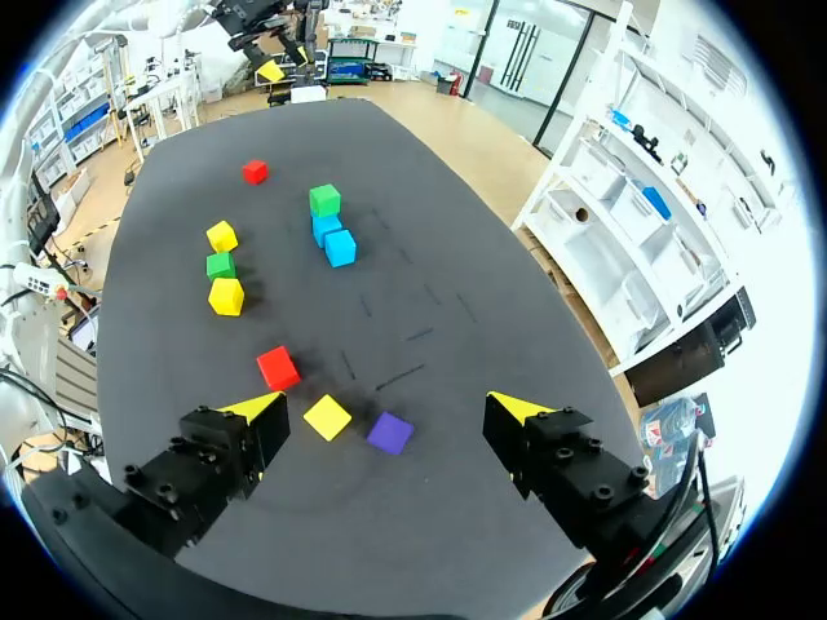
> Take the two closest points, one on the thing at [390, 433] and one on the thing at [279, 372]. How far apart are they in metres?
0.079
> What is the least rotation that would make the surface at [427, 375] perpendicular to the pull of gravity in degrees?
0
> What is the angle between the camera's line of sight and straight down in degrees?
33
